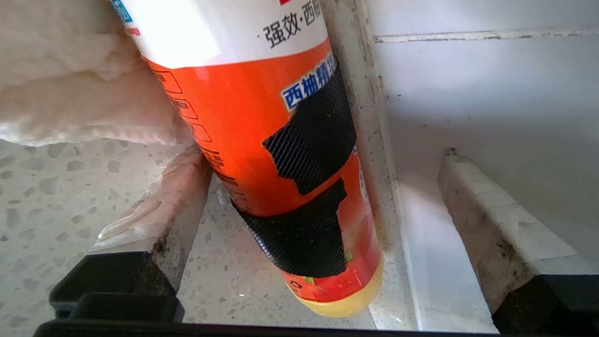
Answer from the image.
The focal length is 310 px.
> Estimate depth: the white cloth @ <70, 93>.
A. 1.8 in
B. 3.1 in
B
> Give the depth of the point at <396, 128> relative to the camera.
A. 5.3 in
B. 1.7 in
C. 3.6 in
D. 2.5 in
A
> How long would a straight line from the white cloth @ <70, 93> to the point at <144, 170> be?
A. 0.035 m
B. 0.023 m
A
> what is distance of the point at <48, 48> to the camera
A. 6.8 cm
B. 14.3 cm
A
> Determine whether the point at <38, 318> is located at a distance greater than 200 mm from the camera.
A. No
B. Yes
A
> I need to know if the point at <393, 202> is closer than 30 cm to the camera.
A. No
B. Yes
B
